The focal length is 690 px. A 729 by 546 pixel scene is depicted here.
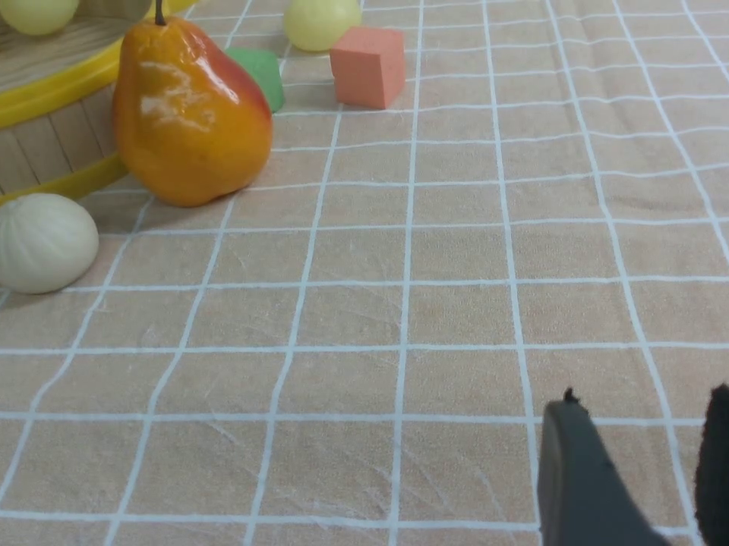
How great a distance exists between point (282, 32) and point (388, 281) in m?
0.30

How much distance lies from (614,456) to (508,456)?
37 mm

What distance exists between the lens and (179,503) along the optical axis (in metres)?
0.25

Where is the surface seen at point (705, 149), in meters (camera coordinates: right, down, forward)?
(0.184, -0.067, 0.373)

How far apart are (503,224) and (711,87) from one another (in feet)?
0.59

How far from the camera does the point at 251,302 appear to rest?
324 mm

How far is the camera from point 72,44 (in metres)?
0.47

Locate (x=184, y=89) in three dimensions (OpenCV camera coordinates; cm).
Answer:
(-8.9, -9.1, 34.5)

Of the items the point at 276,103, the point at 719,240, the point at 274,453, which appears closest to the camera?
the point at 274,453

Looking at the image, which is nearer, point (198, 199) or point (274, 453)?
point (274, 453)

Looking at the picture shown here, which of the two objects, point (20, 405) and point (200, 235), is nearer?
point (20, 405)

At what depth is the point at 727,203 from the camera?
338mm

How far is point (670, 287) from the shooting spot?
30.2cm

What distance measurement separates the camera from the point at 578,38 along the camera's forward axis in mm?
485

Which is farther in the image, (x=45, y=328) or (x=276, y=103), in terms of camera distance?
(x=276, y=103)

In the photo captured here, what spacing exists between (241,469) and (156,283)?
0.12 m

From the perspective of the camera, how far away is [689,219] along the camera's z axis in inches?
13.14

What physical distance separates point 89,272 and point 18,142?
8.3 cm

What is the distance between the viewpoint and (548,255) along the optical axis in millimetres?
326

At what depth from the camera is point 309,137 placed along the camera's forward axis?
42.8 centimetres

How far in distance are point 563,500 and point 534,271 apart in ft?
0.79

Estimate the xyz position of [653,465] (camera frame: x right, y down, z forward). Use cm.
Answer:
(10.1, 6.8, 24.1)

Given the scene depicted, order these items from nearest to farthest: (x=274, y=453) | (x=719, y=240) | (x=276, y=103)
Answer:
(x=274, y=453) < (x=719, y=240) < (x=276, y=103)
